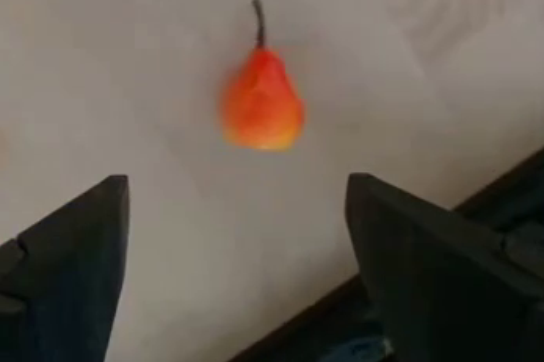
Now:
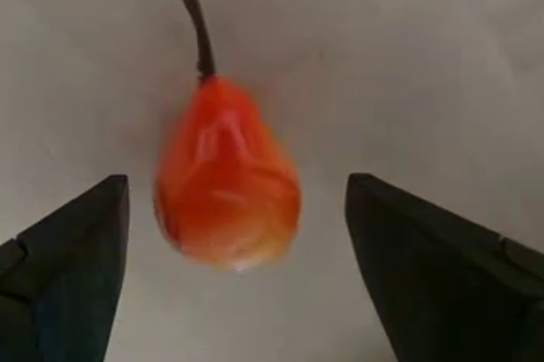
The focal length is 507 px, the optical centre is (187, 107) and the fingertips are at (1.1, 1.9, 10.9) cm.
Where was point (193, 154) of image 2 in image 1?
[252, 84]
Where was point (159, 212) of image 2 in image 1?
[223, 114]
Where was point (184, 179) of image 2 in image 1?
[242, 99]
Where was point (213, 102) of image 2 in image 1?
[264, 58]
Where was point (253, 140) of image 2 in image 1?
[283, 76]
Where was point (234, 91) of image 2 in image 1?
[274, 53]
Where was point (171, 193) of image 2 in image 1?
[234, 101]
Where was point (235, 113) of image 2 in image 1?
[274, 65]
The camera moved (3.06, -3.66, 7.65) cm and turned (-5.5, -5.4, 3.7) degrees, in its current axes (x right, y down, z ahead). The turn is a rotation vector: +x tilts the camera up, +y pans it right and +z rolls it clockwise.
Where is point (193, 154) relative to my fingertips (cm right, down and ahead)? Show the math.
In image 1: (252, 84)
Lens distortion: small
Corrected for the turn = (252, 84) rotated by (5.5, 5.4, -3.7) degrees = (299, 28)
Disparity in y = 28 - 154 = -126 px
Pixels from centre = 28 - 107 = -79 px
Depth = (focal length * move down - pixels from centre * move ahead) / disparity = (507 * (-3.66) - (-79) * 7.65) / (-126) = (-1855.62 - (-604.35)) / (-126) = -1251.27 / (-126) = 9.9 cm
Right of the camera = (x - centre x) * depth / focal length = (193 - 187) * 9.9 / 507 = 0.1 cm
Down from the camera = (y - centre y) * depth / focal length = (154 - 107) * 9.9 / 507 = 0.9 cm
From the fingertips = (right, down, depth) - fingertips = (0.1, 0.9, 9.9) - (1.1, 1.9, 10.9) = (-1.0, -1.0, -1.0) cm
Would closing now pinch that exact spot? maybe
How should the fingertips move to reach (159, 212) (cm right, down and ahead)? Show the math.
In image 1: (223, 114)
Lens distortion: small
Corrected for the turn = (223, 114) rotated by (5.5, 5.4, -3.7) degrees = (271, 61)
Disparity in y = 61 - 212 = -151 px
Pixels from centre = 61 - 107 = -46 px
Depth = (focal length * move down - pixels from centre * move ahead) / disparity = (507 * (-3.66) - (-46) * 7.65) / (-151) = (-1855.62 - (-351.9)) / (-151) = -1503.72 / (-151) = 10.0 cm
Right of the camera = (x - centre x) * depth / focal length = (159 - 187) * 10.0 / 507 = -0.6 cm
Down from the camera = (y - centre y) * depth / focal length = (212 - 107) * 10.0 / 507 = 2.1 cm
From the fingertips = (right, down, depth) - fingertips = (-0.6, 2.1, 10.0) - (1.1, 1.9, 10.9) = (-1.7, 0.2, -0.9) cm
Would closing now pinch that exact spot? yes
